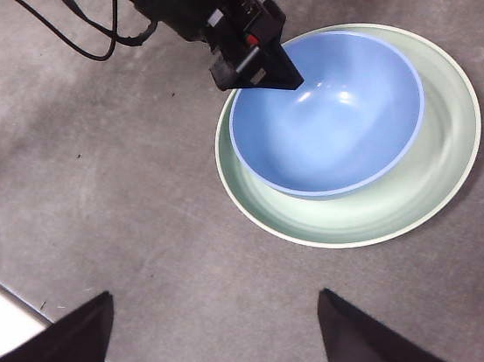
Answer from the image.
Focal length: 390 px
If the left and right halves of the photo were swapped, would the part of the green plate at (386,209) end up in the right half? no
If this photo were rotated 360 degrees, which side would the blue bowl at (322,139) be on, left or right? right
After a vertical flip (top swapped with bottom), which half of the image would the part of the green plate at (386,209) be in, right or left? right
